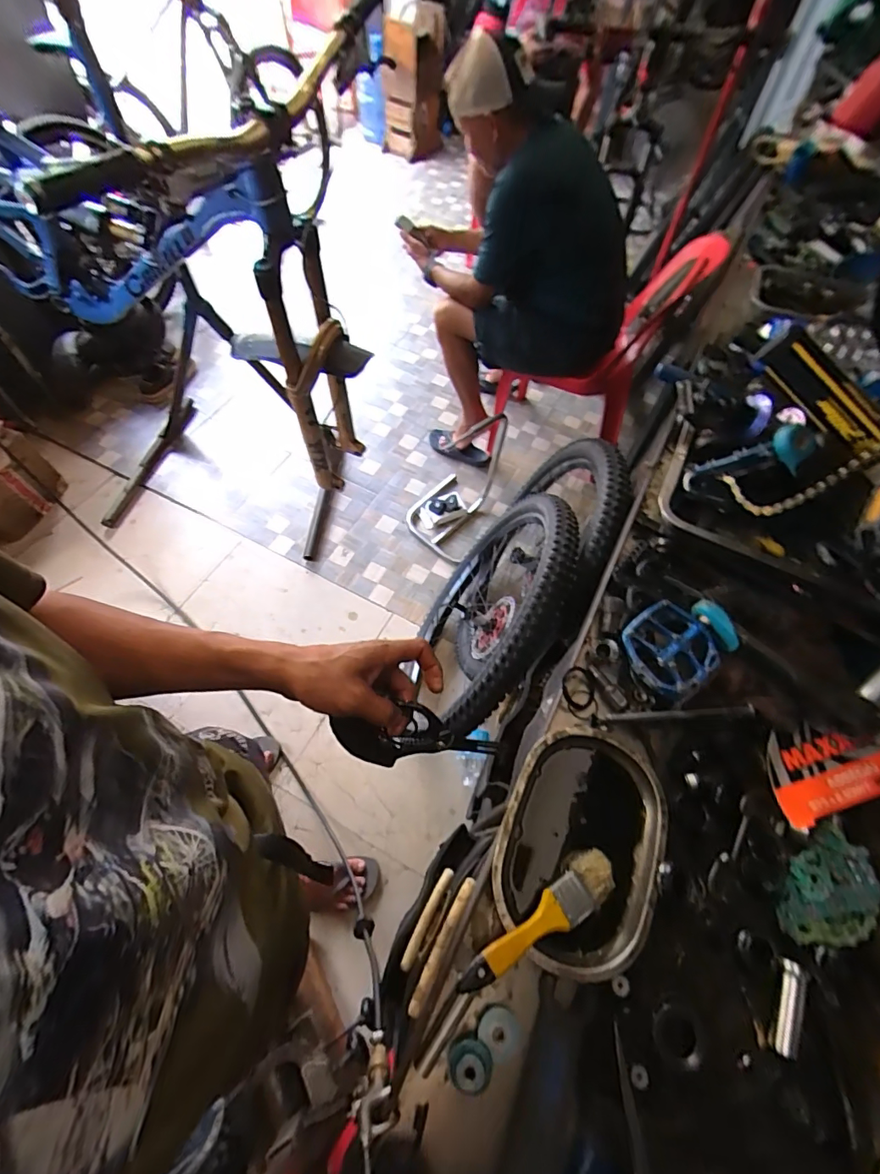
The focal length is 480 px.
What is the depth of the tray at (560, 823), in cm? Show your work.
Edges: (581, 730), (581, 983)
Physical size ≈ 25.6 cm
Size in pixels = 983 - 730 = 253 px
Depth = focal length * physical size / size in pixels = 480 * 25.6 / 253 = 48.6 cm
